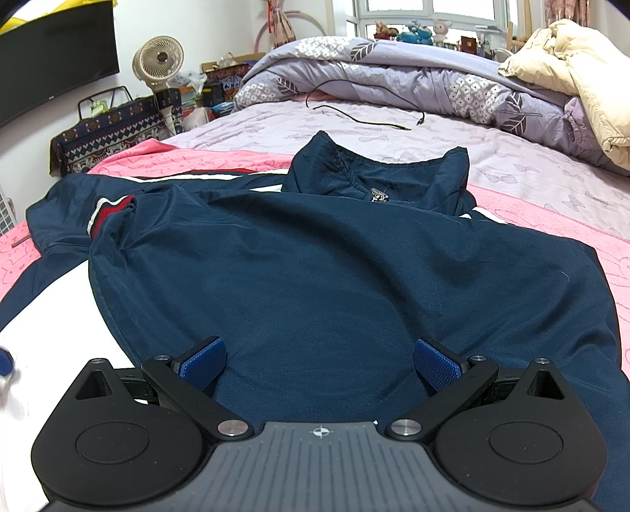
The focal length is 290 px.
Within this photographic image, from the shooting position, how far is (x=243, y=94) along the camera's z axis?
34.94 inches

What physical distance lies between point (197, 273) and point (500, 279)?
0.624 ft

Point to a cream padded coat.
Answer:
(583,79)

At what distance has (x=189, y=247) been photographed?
0.197 meters

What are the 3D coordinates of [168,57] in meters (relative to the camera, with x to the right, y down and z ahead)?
(-0.761, -1.073, 1.031)

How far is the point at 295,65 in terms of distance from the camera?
0.792m

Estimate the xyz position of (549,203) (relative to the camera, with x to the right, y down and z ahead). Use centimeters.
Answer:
(30.9, -9.3, 30.2)

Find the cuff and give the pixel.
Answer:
(101,215)

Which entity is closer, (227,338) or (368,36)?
(227,338)

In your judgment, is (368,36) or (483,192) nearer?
(483,192)

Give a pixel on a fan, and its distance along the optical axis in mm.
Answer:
(158, 59), 999 mm

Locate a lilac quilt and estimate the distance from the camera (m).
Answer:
(394, 75), 0.663 m

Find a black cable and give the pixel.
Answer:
(371, 123)

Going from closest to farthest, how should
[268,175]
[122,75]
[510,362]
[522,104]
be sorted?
[510,362] → [268,175] → [522,104] → [122,75]

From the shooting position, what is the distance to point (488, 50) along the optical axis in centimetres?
144.8

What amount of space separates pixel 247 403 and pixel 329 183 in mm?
208

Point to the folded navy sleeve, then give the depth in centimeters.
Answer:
(335,276), 17.9 centimeters

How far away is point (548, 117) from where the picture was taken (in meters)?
0.477

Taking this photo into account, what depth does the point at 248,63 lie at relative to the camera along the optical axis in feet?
5.179

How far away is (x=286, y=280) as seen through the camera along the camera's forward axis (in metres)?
0.180

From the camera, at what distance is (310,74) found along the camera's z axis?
31.18 inches

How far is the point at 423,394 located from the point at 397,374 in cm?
1.7

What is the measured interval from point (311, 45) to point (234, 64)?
4.362 ft
